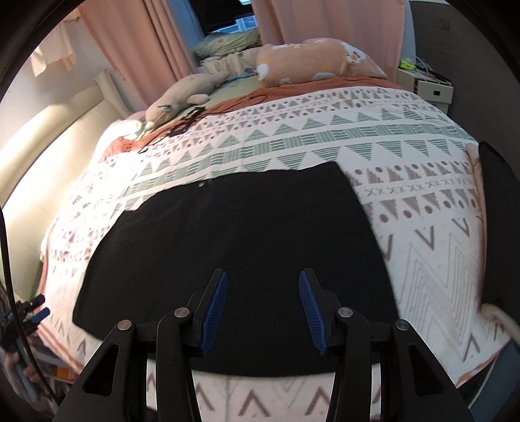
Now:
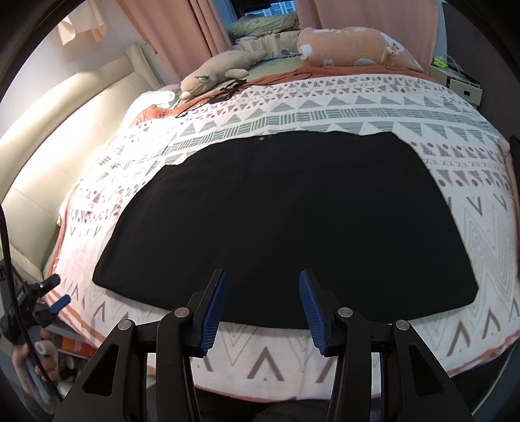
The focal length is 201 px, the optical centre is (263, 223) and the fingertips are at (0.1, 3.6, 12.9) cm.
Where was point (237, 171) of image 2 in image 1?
[176, 224]
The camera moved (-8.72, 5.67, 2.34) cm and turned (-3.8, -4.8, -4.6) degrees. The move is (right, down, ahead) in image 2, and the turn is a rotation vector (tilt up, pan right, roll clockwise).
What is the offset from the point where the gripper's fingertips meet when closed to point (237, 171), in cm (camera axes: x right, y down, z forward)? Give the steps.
In image 1: (176, 224)
Lens distortion: too large to triangulate
Estimated depth ≈ 35.0 cm
Right of the camera ≈ -4.7 cm
Down from the camera ≈ -9.3 cm
Offset = (right, down, depth) - fingertips = (-4.7, -9.3, 35.0) - (0.1, 3.6, 12.9) = (-4.8, -12.9, 22.1) cm
Would the fingertips close on that exact spot? no
